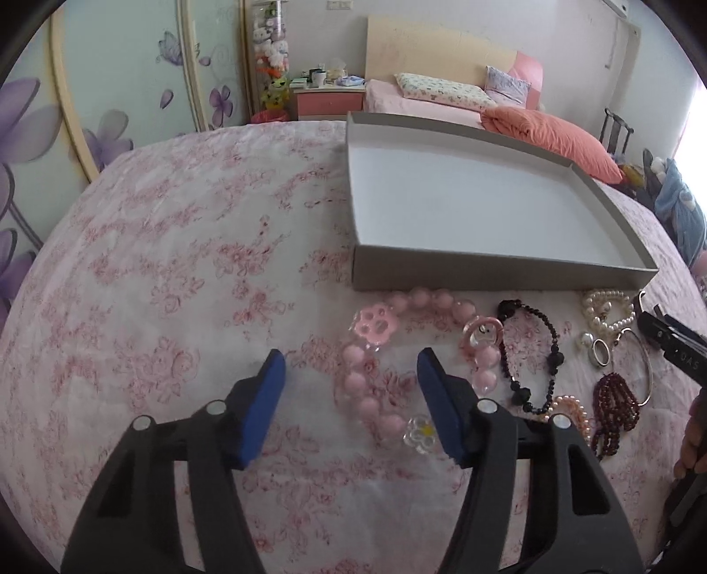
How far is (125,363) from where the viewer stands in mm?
113

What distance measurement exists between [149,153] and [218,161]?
0.561 feet

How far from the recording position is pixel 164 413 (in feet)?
0.33

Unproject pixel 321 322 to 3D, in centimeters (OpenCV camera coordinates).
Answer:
(-1.6, 1.8, 13.9)

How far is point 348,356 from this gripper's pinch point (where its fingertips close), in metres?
0.003

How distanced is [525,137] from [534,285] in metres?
1.12

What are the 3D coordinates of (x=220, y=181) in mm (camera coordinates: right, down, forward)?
(-122, -99, 217)

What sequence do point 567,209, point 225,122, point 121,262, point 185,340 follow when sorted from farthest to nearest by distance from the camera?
point 225,122 → point 567,209 → point 121,262 → point 185,340

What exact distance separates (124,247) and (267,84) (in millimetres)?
1959

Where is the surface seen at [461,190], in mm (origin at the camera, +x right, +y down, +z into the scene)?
(98, -88, 219)

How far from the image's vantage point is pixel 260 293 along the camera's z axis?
147 mm

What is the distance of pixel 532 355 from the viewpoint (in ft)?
0.43

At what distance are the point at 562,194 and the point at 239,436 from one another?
0.38 m

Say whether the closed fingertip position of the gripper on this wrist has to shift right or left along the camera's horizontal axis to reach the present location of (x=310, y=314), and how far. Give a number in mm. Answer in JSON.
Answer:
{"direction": "left", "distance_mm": 22}

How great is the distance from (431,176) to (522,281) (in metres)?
0.13

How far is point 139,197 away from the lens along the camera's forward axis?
209mm

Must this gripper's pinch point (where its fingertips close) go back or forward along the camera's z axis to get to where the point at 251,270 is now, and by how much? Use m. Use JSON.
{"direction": "forward", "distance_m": 0.026}

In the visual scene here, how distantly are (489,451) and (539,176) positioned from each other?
1.128 feet

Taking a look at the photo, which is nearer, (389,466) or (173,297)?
(389,466)

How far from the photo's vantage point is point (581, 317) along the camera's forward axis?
0.482 feet

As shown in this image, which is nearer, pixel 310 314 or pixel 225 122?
pixel 310 314

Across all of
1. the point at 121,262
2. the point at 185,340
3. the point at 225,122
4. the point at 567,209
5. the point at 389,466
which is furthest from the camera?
the point at 225,122

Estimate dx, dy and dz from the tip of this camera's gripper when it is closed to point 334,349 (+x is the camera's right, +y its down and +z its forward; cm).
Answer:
(-0.9, -0.5, 0.0)

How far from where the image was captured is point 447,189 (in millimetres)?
218

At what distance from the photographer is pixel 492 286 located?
0.494 ft

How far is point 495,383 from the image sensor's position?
0.399 feet

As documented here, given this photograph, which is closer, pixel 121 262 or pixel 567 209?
pixel 121 262
